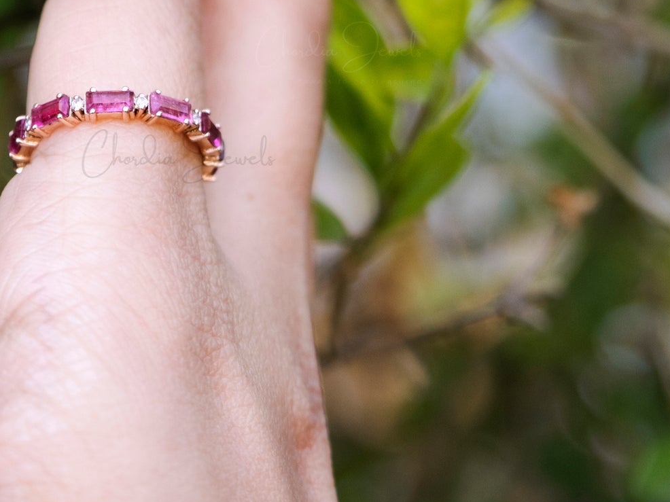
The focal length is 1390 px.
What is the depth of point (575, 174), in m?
0.260
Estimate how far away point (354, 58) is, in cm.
16.8
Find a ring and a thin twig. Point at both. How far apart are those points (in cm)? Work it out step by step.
Ring: pixel (123, 111), depth ≈ 13.2 cm
Thin twig: pixel (620, 165), depth ≈ 21.6 cm
Offset across the image ≈ 6.5 cm
Depth offset = 21.6 - 13.2 = 8.4 cm
Straight-line distance = √(offset across the image² + depth offset²) = √(6.5² + 8.4²) = 10.6 cm
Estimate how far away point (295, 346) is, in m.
0.146
